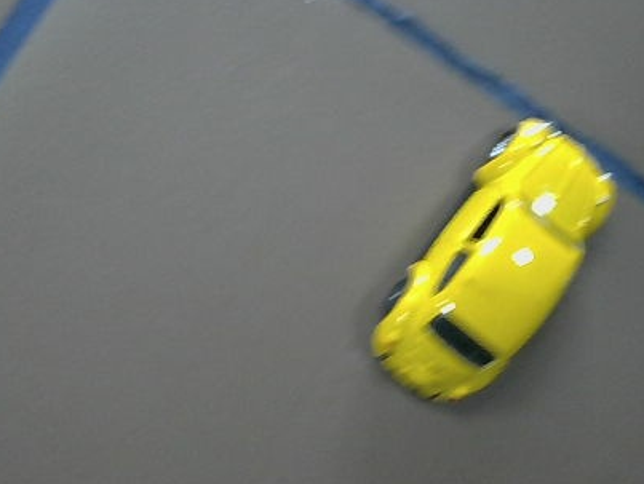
How far away does the spot at pixel <617, 400> sit from the point where this was shot? No need to be exact.
30 cm
Estimate the camera's range to the spot at pixel <238, 91>. No need to be exact.
27 cm
please estimate depth for the spot at pixel <160, 63>
No need to be exact.
26 cm
